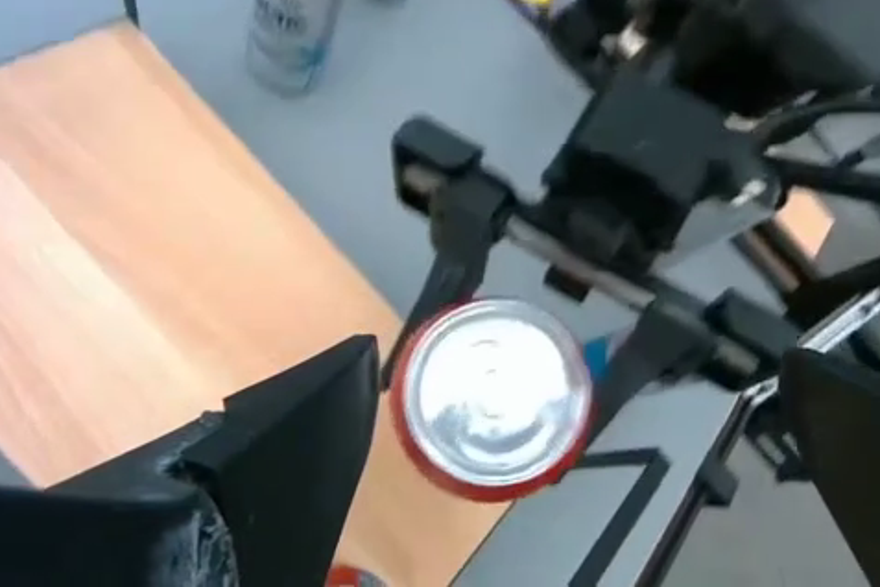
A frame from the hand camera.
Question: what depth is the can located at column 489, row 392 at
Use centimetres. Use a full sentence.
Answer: Along the camera's viewing axis, the can located at column 489, row 392 is 17.9 centimetres out.

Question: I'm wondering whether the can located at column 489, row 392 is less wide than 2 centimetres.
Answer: No.

